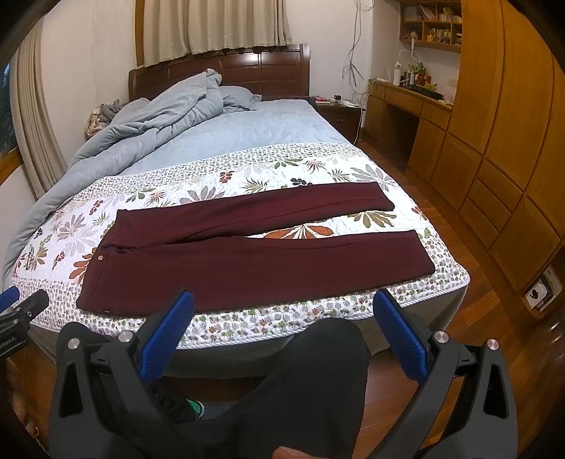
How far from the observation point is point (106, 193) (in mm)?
723

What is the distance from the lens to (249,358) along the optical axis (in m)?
0.407

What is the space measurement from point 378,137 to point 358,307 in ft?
7.105

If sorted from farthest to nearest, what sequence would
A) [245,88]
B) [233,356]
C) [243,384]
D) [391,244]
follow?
[245,88] → [243,384] → [391,244] → [233,356]

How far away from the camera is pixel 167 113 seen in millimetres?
1089

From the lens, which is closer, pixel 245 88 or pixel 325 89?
pixel 245 88

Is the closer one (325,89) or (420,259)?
(420,259)

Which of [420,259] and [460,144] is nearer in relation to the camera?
[420,259]

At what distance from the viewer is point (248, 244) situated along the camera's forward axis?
1.604 feet

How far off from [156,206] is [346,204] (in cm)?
61.9

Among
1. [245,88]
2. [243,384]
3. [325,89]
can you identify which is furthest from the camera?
[325,89]

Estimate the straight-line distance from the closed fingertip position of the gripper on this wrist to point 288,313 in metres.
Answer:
0.286

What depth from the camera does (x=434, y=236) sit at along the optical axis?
1.651ft

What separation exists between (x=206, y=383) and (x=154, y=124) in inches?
54.34

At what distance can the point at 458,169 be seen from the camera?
1.113 metres

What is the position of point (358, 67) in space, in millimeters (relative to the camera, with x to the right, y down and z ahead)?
(804, -1783, 1734)

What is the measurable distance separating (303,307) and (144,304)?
33.3 centimetres

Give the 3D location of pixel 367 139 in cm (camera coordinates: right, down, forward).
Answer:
(96.7, -107.5, 222.3)

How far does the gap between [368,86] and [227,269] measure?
247.3cm

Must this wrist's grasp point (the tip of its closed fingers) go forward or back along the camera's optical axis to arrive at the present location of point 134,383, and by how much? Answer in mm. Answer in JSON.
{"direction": "back", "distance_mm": 83}

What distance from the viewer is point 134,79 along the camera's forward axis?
1333 mm

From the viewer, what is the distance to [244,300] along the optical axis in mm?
399

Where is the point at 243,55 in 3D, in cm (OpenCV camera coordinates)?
(-37.2, -163.7, 149.1)

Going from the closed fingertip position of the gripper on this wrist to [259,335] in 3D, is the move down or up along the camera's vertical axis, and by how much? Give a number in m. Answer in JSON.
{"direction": "down", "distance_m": 0.157}

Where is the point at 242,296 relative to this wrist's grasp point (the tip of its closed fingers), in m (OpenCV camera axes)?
(-0.083, 0.088, 0.275)

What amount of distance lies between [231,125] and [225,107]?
0.363 meters

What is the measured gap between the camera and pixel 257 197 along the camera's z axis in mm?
599
